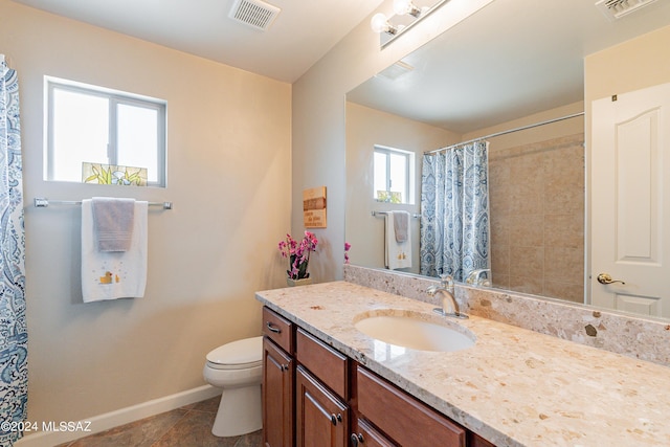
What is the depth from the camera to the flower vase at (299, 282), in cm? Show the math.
Edge pixels: (286, 282), (312, 282)
Real size across the view: about 18.5 cm
Apparent size = 312 - 286 = 26 px
Focal length: about 280 px
Depth = focal length * real size / apparent size = 280 * 18.5 / 26 = 199.2 cm
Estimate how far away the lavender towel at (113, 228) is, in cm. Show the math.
Edge pixels: (113, 198), (113, 252)
Real size across the view: about 32.7 cm
Apparent size = 252 - 198 = 54 px
Depth = focal length * real size / apparent size = 280 * 32.7 / 54 = 169.6 cm
